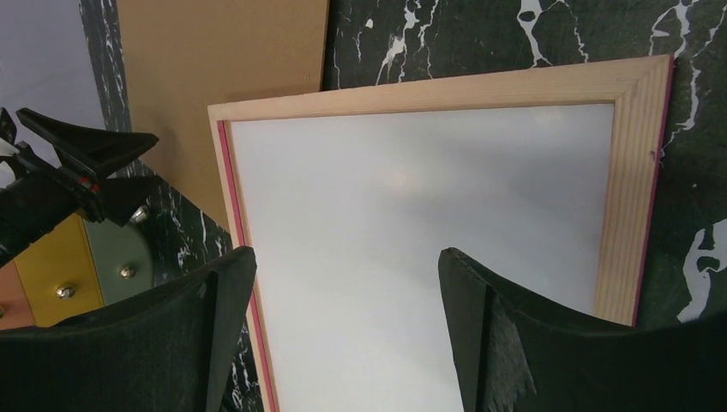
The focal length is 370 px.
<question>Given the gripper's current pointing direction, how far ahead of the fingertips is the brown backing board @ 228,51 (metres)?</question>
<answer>0.244 meters</answer>
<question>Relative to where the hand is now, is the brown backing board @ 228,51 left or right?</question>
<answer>Left</answer>
